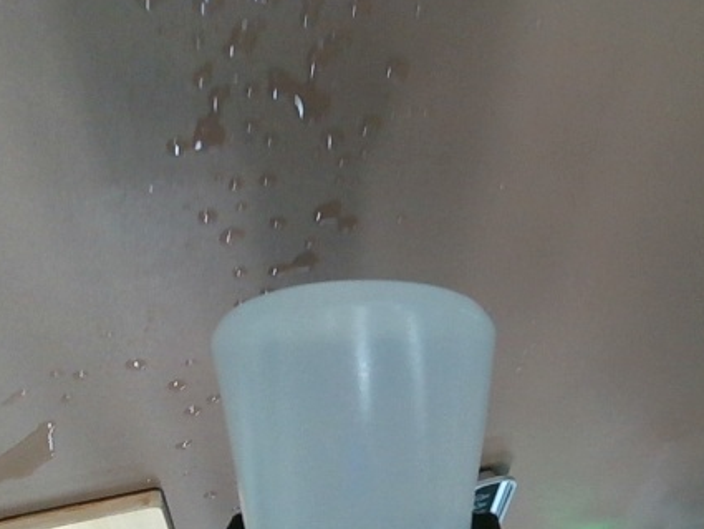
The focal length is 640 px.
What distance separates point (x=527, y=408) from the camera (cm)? 53 centimetres
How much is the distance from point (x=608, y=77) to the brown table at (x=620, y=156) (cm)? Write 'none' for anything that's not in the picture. 6 centimetres
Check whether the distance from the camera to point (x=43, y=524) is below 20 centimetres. no
